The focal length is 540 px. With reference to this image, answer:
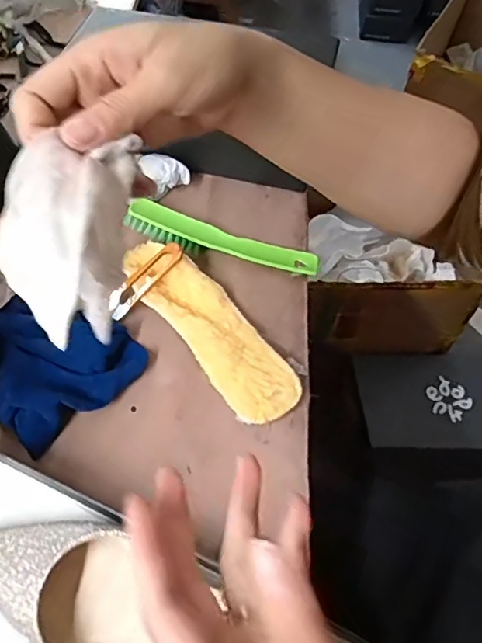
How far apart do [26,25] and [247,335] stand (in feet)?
1.830

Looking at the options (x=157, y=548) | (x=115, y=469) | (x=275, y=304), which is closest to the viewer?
(x=157, y=548)

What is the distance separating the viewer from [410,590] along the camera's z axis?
497 mm

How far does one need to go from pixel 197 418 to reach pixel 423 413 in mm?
662

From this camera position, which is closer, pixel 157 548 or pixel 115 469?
pixel 157 548

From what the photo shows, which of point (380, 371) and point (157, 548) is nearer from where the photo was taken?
point (157, 548)

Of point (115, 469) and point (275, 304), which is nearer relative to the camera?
point (115, 469)

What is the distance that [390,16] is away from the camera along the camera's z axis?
67.48 inches

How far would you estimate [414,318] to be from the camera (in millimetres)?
975

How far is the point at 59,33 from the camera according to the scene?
66.8 centimetres

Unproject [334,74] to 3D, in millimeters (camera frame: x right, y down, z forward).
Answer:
(53, -143, 295)

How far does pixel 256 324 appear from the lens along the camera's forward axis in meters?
0.504

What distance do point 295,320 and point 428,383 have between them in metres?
0.615

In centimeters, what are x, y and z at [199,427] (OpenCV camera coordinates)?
(-3.9, 7.5, 46.9)

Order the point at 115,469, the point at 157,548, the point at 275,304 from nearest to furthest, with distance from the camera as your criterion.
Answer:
the point at 157,548 < the point at 115,469 < the point at 275,304

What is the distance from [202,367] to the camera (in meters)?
0.481

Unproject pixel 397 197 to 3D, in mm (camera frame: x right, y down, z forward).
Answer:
(93, -80, 340)

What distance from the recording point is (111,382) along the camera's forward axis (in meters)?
0.456

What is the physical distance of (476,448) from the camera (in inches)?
39.98

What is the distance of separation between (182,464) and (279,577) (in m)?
0.256

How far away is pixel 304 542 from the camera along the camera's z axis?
0.266 metres

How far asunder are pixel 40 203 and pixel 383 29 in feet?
6.276

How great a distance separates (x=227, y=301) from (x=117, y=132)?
11.79 inches
